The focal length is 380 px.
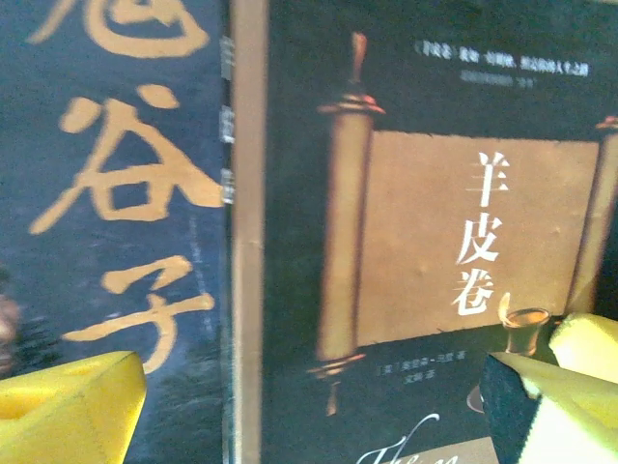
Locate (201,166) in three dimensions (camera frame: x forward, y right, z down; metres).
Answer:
(0.096, -0.026, -0.017)

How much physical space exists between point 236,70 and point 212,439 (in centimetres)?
10.6

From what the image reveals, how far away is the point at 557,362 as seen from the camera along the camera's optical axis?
0.14 metres

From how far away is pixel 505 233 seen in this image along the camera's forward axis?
0.12 m

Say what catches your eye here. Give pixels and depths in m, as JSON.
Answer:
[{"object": "dark blue book", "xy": [116, 174], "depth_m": 0.092}]

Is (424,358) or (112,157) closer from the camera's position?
(112,157)

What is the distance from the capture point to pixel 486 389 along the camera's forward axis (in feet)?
0.30

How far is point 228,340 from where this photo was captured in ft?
0.36

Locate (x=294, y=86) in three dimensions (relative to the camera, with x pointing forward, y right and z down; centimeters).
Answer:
(9.5, -0.3, -3.7)

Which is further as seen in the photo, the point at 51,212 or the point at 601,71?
the point at 601,71

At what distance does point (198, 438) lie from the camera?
114mm

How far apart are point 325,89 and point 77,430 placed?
92 mm

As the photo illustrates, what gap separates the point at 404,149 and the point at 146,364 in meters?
0.09

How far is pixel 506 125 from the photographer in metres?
0.11

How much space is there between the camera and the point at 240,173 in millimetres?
98

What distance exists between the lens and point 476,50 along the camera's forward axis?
0.10 m

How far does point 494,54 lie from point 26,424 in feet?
0.45
